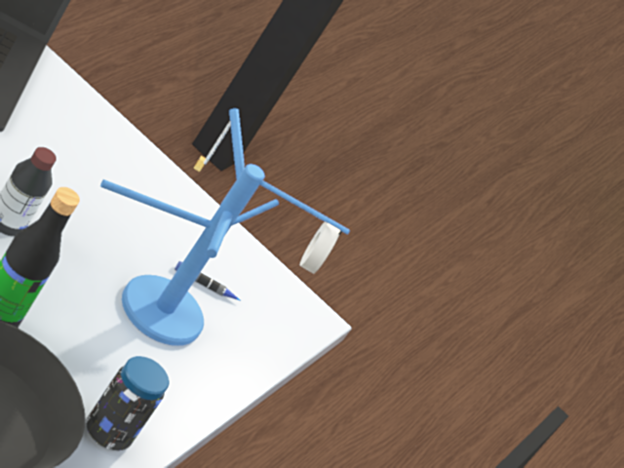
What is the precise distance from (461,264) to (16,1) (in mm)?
1817

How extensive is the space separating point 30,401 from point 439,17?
3.012m

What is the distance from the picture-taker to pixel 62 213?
234.3cm

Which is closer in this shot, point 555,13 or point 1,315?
point 1,315

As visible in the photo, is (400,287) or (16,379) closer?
(16,379)

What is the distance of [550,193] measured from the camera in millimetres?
4906

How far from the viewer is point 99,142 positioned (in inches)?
111.79

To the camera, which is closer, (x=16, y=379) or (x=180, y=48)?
(x=16, y=379)

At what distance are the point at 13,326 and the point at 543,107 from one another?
295.2cm

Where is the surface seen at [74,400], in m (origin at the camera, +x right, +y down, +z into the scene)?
(-0.282, 0.198, 2.400)

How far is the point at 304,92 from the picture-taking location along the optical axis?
4.679 meters

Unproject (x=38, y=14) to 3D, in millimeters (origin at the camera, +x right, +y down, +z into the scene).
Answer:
(-394, -317, 2909)

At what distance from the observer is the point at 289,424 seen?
383.9 cm

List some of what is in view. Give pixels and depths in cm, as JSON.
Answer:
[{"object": "bottle", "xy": [25, 191], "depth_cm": 255.9}]

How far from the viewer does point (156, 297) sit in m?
2.643

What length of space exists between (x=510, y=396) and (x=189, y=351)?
5.694 feet

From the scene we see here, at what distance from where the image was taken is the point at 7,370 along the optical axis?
2430 millimetres

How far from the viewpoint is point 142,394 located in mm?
2362
